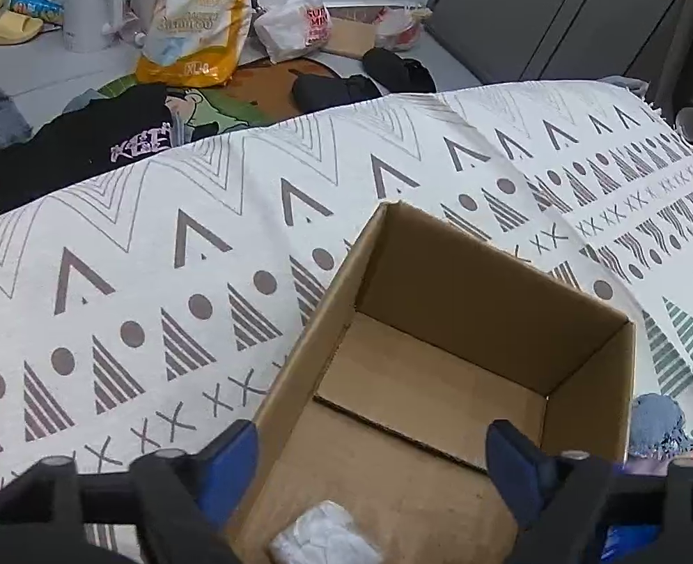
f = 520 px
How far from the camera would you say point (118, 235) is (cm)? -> ~30.9 cm
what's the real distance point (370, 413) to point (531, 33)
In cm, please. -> ~133.6 cm
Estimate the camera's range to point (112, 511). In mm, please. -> ~84 mm
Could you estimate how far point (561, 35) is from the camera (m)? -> ~1.179 m
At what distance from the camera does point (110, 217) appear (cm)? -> ~31.4 cm
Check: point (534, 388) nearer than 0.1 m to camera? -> no
